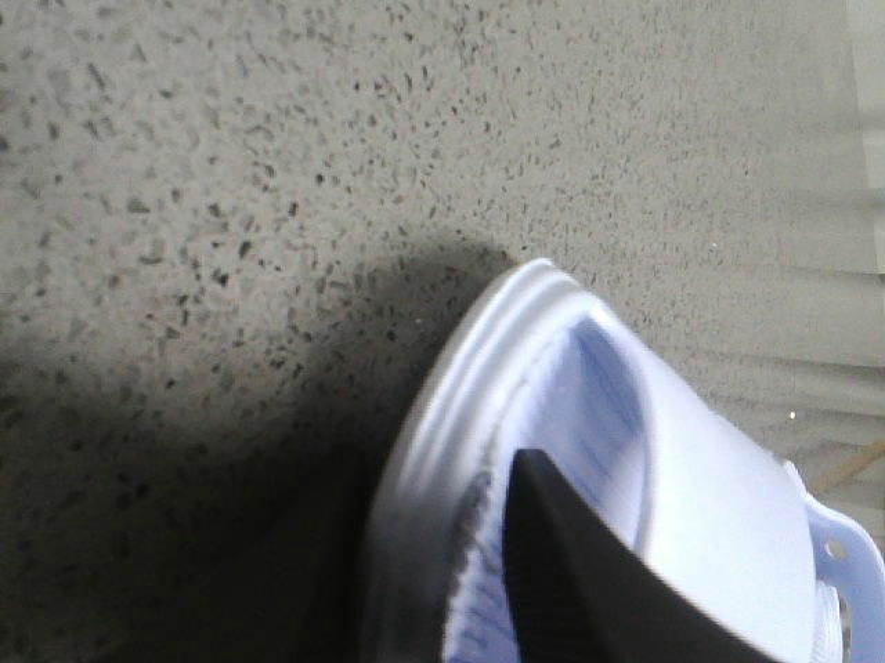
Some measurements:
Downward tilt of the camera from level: 39°
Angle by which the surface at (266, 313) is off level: 0°
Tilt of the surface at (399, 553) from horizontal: 15°
